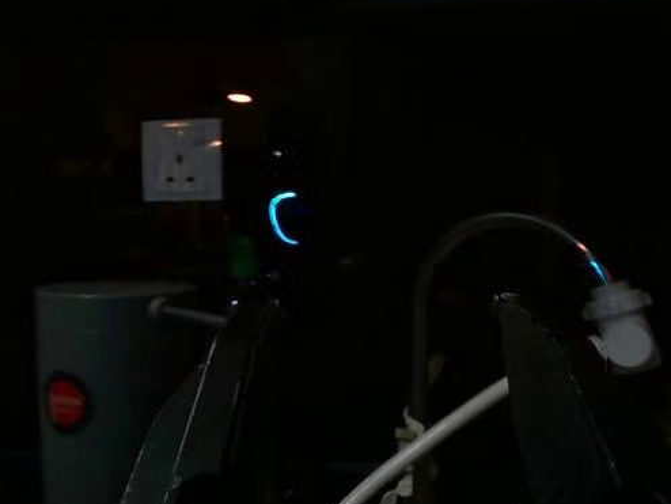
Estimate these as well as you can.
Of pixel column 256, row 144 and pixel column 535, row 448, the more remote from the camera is pixel column 256, row 144.
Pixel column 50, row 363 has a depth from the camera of 42 centimeters.
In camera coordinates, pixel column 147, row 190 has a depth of 55 centimeters.
